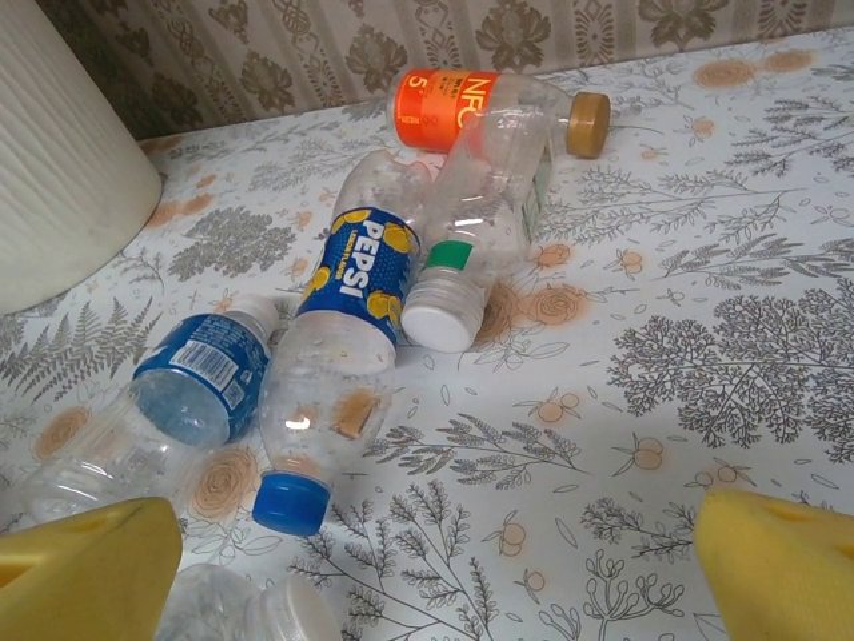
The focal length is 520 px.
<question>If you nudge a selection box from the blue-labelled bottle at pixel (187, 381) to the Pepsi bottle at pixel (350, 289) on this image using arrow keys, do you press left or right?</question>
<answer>right</answer>
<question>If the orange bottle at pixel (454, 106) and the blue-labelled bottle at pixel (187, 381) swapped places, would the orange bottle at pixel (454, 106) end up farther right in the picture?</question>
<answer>no</answer>
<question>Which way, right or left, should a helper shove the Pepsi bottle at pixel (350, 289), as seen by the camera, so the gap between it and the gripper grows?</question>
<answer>left</answer>
